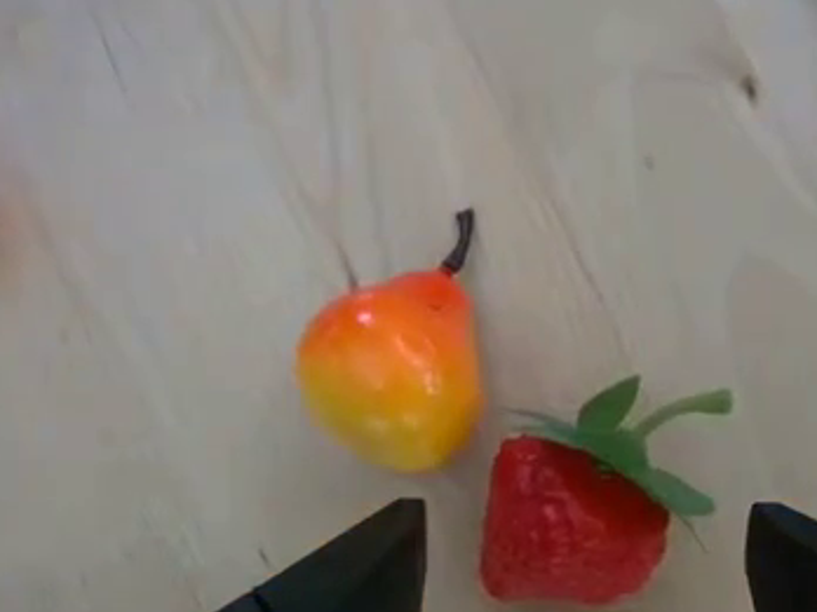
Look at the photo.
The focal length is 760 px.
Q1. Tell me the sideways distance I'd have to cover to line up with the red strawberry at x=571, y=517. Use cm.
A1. left 0.1

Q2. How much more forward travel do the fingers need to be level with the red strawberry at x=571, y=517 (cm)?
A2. 0.9

